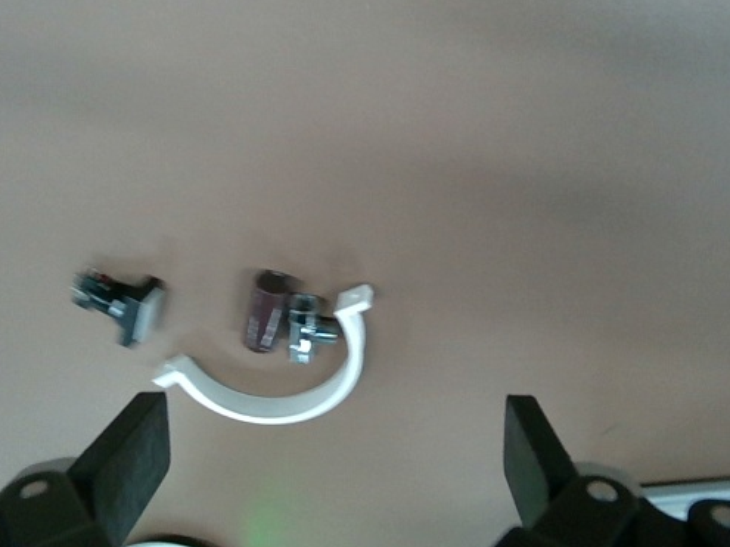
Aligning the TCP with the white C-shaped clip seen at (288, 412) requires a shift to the left.
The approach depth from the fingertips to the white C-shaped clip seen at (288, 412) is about 12.8 inches.
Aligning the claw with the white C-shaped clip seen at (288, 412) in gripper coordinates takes 2.5 inches left and 5.7 inches down.
